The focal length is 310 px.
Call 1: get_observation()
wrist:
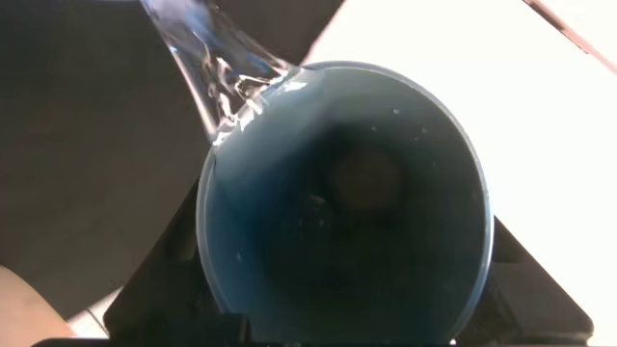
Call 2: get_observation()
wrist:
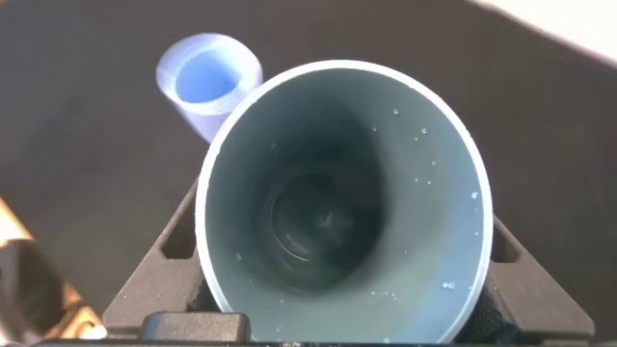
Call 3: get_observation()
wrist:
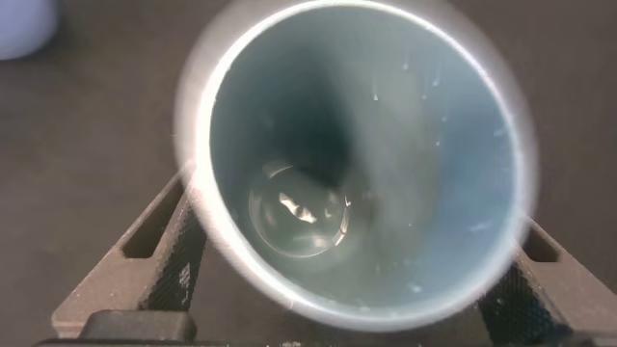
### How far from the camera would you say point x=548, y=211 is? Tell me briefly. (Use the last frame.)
It's 17.5 centimeters away.

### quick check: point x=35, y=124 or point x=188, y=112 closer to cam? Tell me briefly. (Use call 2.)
Should be point x=188, y=112.

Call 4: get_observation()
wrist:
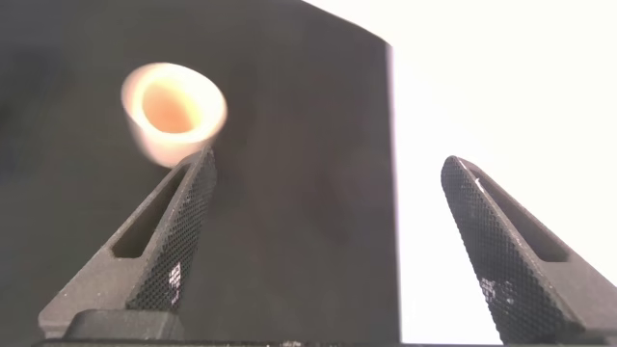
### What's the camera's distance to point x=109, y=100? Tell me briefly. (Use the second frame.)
38.4 centimeters.

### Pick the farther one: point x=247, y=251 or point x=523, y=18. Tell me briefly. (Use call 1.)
That's point x=523, y=18.

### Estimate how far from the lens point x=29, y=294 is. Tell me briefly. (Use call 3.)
Its depth is about 13.6 centimeters.

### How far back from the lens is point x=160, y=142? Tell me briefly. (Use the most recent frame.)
Close to 28.6 centimeters.

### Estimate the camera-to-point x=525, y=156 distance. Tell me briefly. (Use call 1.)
39.4 centimeters or so.

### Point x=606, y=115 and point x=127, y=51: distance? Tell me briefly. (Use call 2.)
About 59.3 centimeters.

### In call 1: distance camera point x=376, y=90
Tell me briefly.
Looks like 8.4 centimeters.

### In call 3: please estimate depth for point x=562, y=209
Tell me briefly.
Point x=562, y=209 sits about 17.7 centimeters away.

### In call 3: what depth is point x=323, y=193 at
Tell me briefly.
Depth: 15.5 centimeters.

